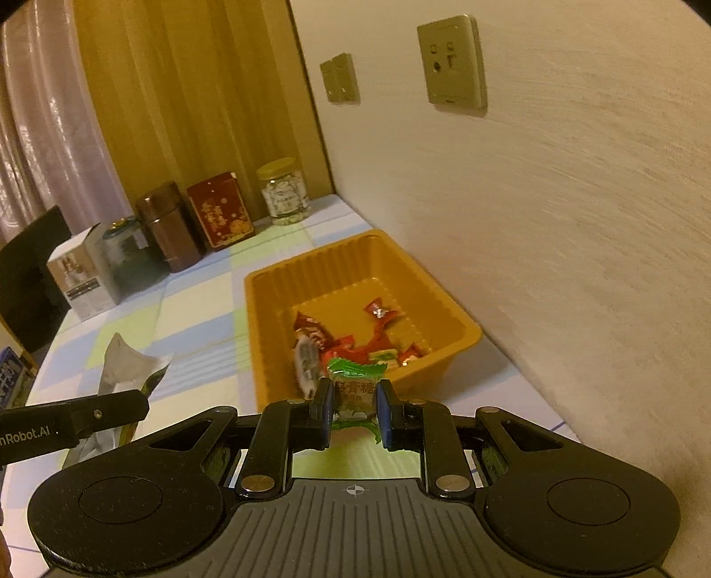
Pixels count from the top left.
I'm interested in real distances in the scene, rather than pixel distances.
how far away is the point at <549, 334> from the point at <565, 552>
Around 268 millimetres.
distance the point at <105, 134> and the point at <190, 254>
About 388 millimetres apart.
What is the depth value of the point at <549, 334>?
Its depth is about 262 millimetres.
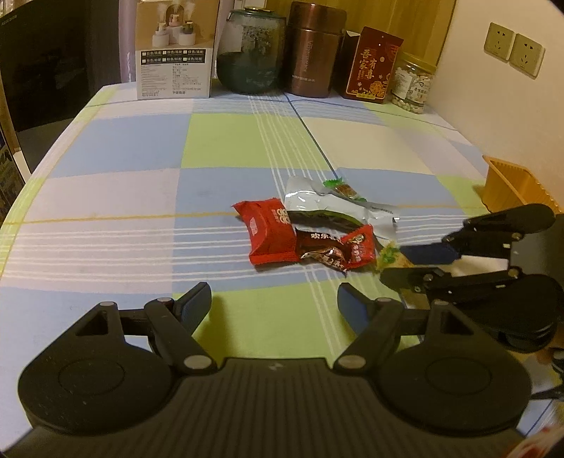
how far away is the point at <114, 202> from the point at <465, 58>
Around 809 millimetres.
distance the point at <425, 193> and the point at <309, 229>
About 188 millimetres apart.
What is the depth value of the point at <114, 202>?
Its depth is about 219 millimetres.
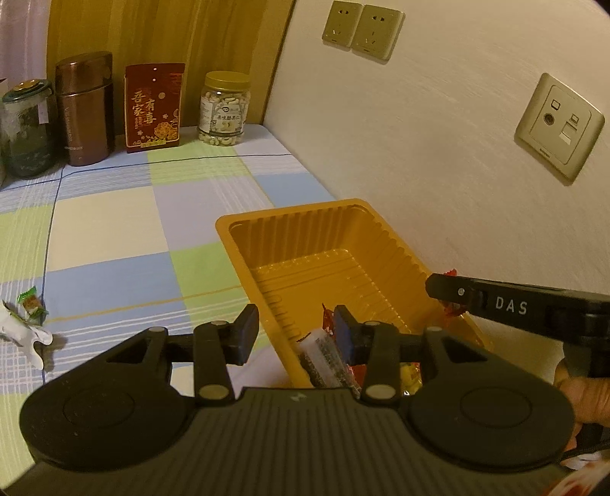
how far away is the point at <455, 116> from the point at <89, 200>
Around 517 millimetres.
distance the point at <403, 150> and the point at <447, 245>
About 142 millimetres apart.
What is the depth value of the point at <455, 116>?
Its depth is about 285 millimetres.
